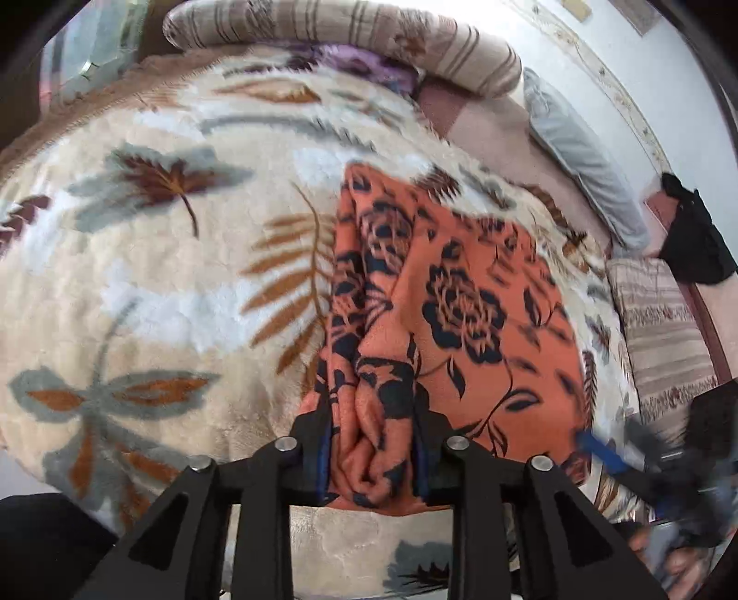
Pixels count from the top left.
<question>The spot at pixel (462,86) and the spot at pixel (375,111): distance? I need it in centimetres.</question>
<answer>21.1</answer>
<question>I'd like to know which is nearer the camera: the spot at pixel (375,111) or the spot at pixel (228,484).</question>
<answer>spot at pixel (228,484)</answer>
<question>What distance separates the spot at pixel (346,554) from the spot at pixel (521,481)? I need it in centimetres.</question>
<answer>11.5</answer>
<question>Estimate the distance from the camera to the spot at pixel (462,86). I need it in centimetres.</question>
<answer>41.5</answer>
